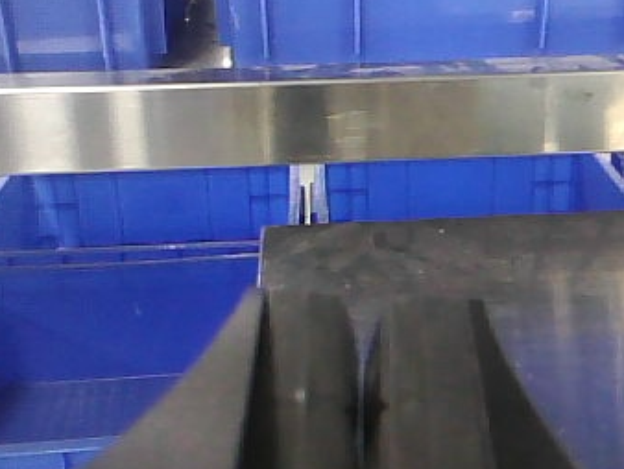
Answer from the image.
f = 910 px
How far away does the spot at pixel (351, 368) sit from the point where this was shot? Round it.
11 centimetres
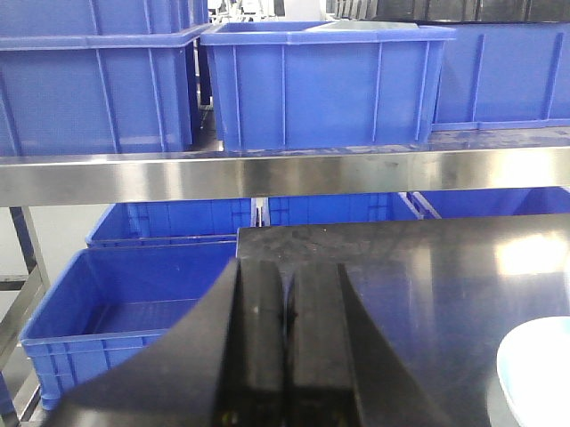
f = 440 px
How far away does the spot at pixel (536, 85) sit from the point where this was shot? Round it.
74 centimetres
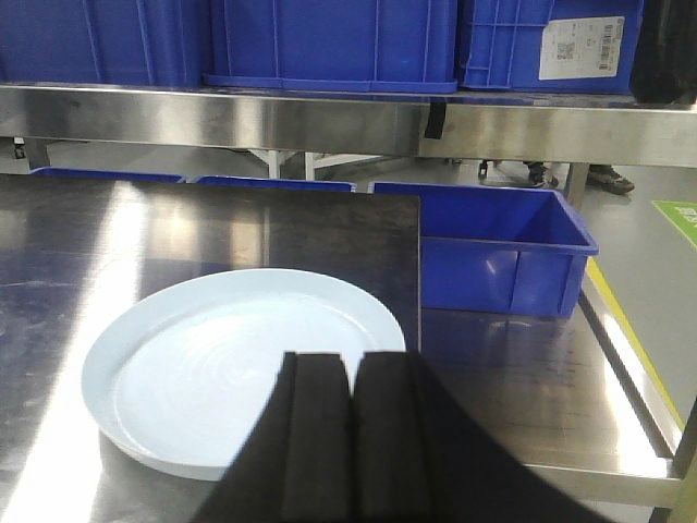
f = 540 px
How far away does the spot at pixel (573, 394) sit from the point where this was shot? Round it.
91 centimetres
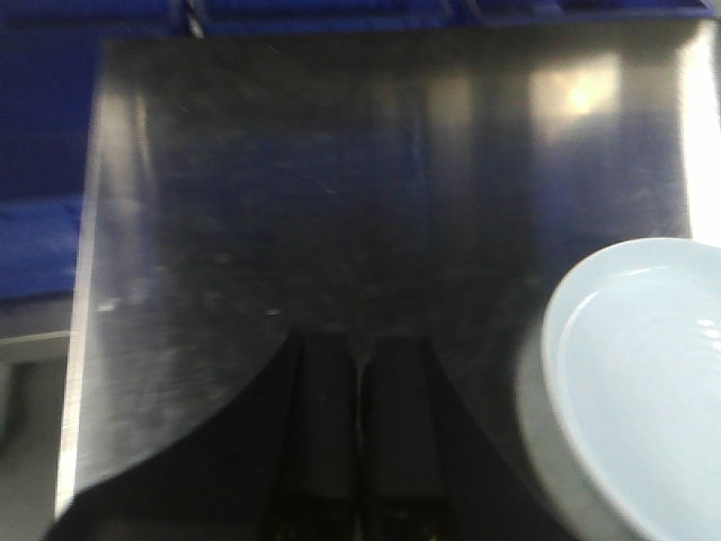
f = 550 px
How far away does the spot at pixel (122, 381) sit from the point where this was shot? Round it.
26 centimetres
